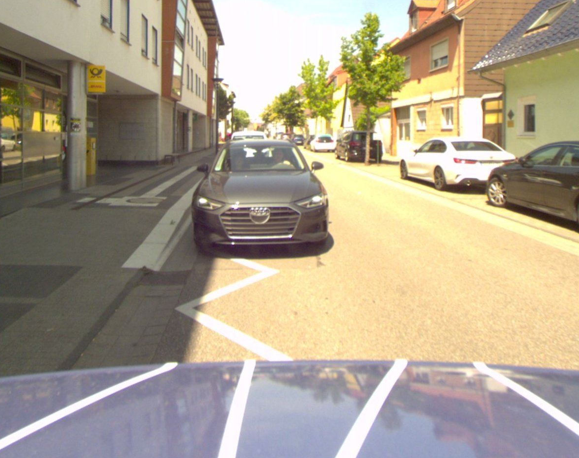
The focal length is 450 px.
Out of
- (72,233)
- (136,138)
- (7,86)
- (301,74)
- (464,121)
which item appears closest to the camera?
(72,233)

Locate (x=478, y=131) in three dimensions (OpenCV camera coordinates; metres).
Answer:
(8.53, -4.51, 20.64)

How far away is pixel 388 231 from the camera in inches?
309

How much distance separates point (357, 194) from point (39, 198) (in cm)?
784

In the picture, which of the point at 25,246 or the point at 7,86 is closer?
the point at 25,246

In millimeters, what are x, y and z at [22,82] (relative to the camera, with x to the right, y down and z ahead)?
(-5967, -3212, 9060)

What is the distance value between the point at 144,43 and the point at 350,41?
987 centimetres

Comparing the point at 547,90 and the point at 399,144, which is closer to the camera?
the point at 547,90

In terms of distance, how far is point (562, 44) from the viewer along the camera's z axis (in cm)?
1288

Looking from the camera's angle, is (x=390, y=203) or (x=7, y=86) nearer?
(x=7, y=86)

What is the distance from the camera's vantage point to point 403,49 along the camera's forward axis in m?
26.3

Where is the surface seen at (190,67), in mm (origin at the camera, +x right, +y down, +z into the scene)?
(-6208, -9999, 26234)

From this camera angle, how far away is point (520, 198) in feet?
28.7

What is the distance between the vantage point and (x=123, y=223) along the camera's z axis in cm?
749

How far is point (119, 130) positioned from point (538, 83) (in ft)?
52.0

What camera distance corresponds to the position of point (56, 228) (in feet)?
23.0

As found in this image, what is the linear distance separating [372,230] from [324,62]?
3374cm

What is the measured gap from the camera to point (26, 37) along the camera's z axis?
685 centimetres

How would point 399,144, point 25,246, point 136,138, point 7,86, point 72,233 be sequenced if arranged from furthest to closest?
point 399,144 > point 136,138 > point 7,86 > point 72,233 > point 25,246

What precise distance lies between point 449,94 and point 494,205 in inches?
537

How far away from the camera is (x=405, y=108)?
1105 inches

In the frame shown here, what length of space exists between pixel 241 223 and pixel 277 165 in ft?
8.61

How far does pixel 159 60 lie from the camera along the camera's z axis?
1744 cm
